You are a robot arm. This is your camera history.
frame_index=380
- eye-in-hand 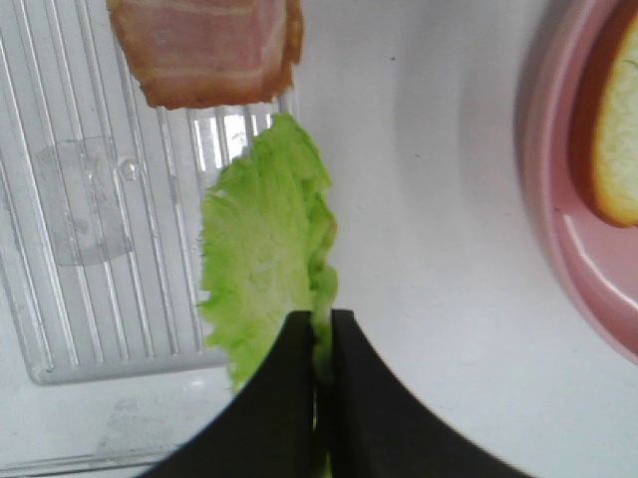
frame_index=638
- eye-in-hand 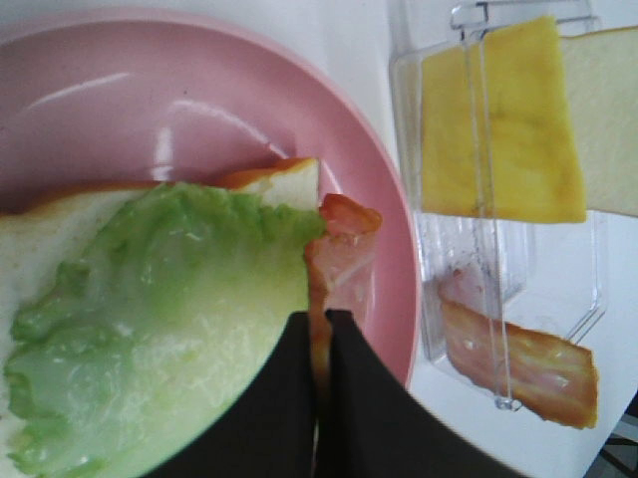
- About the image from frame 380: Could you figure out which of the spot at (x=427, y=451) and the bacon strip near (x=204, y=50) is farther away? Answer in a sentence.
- Out of the spot at (x=427, y=451) and the bacon strip near (x=204, y=50), the one further from the camera is the bacon strip near (x=204, y=50).
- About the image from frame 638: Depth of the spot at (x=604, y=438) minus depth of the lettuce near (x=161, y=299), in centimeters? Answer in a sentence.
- Taking the lettuce near (x=161, y=299) as the reference, the spot at (x=604, y=438) is farther away by 38.4cm.
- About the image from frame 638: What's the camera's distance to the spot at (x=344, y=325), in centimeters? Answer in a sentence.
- In camera coordinates, the spot at (x=344, y=325) has a depth of 10.7cm.
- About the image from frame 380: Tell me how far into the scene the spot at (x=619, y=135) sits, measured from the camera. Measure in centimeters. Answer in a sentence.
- The spot at (x=619, y=135) sits 17.9cm from the camera.
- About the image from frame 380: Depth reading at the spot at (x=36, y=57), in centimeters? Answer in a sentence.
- From where the picture was taken, the spot at (x=36, y=57) is about 18.4cm away.
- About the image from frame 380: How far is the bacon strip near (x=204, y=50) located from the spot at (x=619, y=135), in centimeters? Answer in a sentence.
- The estimated distance from the spot at (x=619, y=135) to the bacon strip near (x=204, y=50) is 15.3cm.
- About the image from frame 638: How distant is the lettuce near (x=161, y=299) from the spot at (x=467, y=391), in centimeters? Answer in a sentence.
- The Euclidean distance from the spot at (x=467, y=391) to the lettuce near (x=161, y=299) measures 24.5cm.
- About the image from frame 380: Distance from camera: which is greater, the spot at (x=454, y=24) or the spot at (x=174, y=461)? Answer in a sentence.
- Between the spot at (x=174, y=461) and the spot at (x=454, y=24), the one that lies farther from the camera is the spot at (x=454, y=24).
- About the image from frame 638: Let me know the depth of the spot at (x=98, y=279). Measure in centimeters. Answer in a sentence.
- The spot at (x=98, y=279) appears at a camera distance of 13.0cm.
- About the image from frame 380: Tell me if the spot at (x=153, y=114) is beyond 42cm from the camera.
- no
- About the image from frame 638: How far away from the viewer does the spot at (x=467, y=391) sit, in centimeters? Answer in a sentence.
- The camera is separated from the spot at (x=467, y=391) by 32.0cm.
